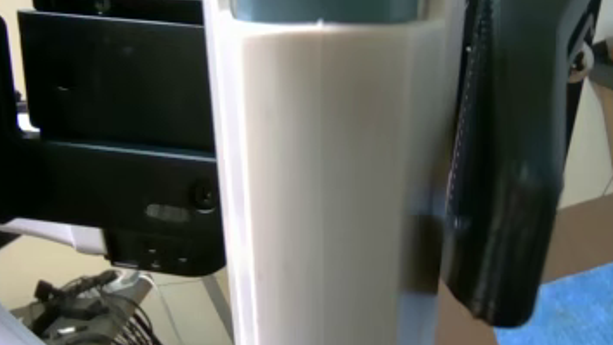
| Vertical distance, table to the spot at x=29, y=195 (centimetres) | 38.1 |
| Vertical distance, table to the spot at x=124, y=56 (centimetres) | 40.1 |
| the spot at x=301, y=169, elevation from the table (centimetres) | 38.3 |
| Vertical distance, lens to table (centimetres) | 39.7 |
